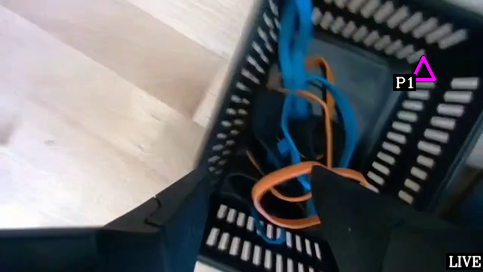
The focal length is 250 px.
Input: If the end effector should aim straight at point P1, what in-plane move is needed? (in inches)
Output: Right 3.8 inches and up 1.7 inches.
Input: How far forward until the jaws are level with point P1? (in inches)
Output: 2.0 inches.
